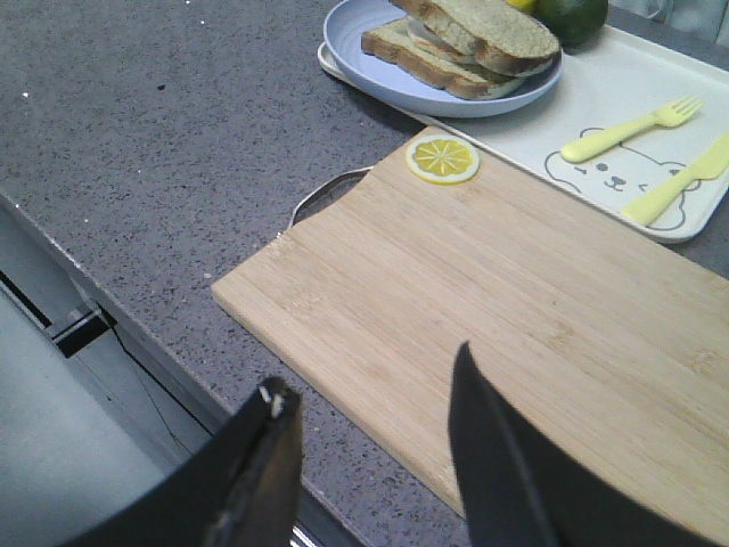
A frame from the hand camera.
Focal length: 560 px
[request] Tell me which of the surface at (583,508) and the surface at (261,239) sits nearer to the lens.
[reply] surface at (583,508)
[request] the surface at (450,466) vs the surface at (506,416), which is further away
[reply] surface at (450,466)
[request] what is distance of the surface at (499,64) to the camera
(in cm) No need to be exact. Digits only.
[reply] 48
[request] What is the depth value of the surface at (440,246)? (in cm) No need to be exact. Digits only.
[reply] 39
